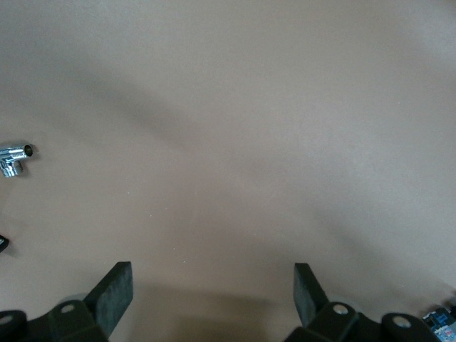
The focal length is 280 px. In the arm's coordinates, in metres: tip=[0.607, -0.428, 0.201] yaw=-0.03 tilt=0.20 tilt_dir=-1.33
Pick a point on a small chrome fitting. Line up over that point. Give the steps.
Small chrome fitting: at (14, 159)
Going straight down, the gripper lands at: (213, 178)
Error right in the image: about -0.237 m
Error up in the image: about 0.036 m
Image right, in the arm's axes = (cos(yaw), sin(yaw)) = (cos(-0.03), sin(-0.03)) = (1.000, -0.030)
Image up, in the arm's axes = (-sin(yaw), cos(yaw)) = (0.030, 1.000)
Move = error right * image right + error up * image up = -0.237 * (1.000, -0.030) + 0.036 * (0.030, 1.000) = (-0.236, 0.043) m
Goal = tip + move = (0.607, -0.428) + (-0.236, 0.043) = (0.371, -0.385) m
Length of the move = sqrt((-0.236)^2 + 0.043^2) = 0.240 m
Lined up before the move (within 0.02 m)? 0.240 >= 0.02, so no
